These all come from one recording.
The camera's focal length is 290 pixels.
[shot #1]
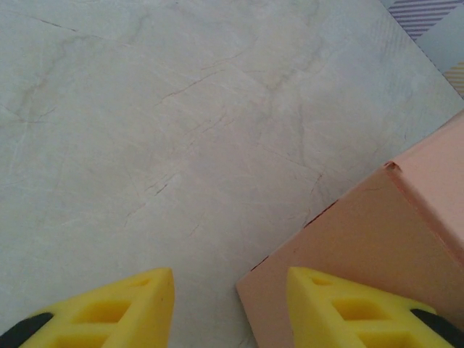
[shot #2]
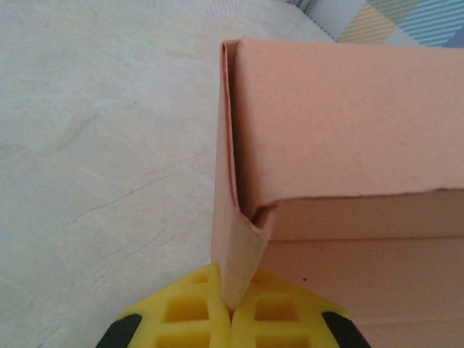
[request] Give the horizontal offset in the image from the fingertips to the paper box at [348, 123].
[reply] right 2.1 centimetres
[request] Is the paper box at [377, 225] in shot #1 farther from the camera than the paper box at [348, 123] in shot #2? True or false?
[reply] true
